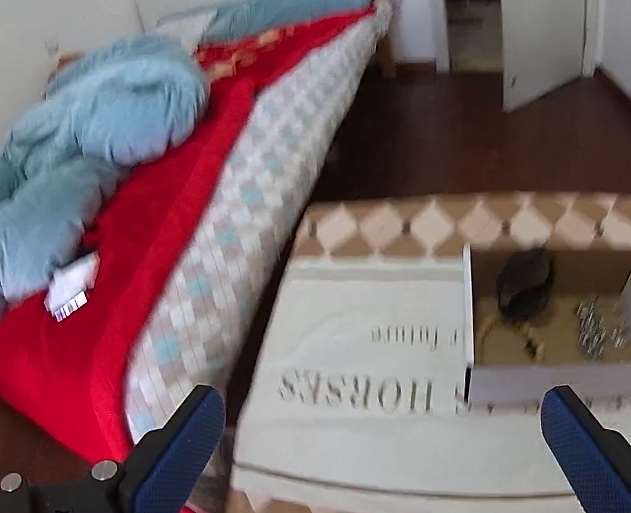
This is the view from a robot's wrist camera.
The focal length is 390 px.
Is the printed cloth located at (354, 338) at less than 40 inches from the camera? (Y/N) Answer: Y
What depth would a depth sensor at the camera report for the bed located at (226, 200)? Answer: 22.7 inches
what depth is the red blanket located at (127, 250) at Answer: 19.3 inches
